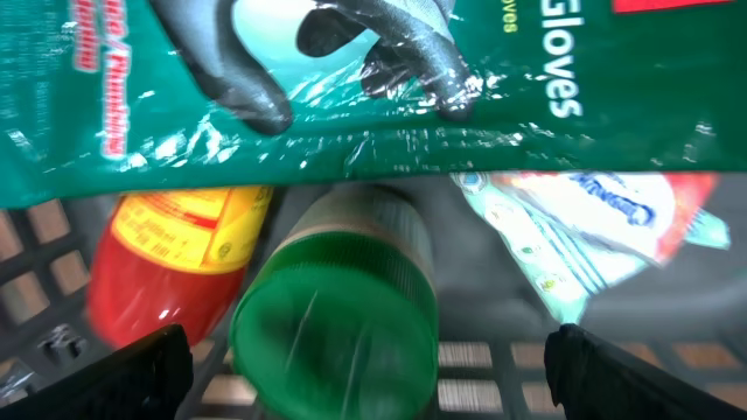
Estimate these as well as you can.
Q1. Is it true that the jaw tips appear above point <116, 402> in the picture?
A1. Yes

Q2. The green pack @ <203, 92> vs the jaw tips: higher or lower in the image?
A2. Higher

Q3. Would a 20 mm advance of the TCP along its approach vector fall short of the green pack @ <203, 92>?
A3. Yes

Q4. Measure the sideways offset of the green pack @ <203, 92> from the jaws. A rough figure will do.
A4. 5 cm to the left

